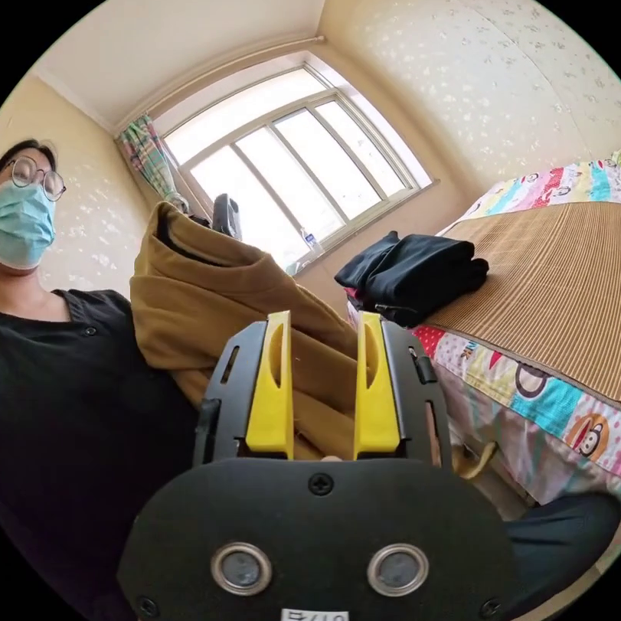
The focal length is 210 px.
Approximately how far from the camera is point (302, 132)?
1.720 m

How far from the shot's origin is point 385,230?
1703 millimetres

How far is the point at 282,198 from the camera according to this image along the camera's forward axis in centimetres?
180.1

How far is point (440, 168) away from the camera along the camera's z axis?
161.7cm

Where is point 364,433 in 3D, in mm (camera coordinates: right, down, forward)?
(17, 38, 59)

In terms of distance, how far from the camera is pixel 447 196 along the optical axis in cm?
165.0

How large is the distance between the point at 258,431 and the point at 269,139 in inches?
95.06

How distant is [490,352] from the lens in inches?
12.90

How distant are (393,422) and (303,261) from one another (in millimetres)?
1803

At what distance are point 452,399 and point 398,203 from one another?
5.812 feet

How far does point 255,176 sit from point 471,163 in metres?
2.040

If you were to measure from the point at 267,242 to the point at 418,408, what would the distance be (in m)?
1.939

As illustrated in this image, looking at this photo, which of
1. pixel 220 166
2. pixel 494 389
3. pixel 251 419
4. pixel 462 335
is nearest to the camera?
pixel 251 419

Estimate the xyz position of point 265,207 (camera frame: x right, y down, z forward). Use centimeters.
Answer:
(-41.6, -93.4, 179.9)

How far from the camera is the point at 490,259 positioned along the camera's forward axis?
1.938 ft

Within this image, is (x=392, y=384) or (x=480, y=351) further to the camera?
(x=480, y=351)

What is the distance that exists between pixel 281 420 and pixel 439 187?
93.20 inches

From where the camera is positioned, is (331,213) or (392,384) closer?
(392,384)

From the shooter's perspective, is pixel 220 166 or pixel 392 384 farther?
pixel 220 166

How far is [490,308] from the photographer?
42.1 cm

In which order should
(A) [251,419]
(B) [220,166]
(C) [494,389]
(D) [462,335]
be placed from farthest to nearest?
(B) [220,166] > (D) [462,335] > (C) [494,389] > (A) [251,419]

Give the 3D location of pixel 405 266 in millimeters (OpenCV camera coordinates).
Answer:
(287, -137, 601)

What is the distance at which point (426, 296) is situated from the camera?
1.873ft
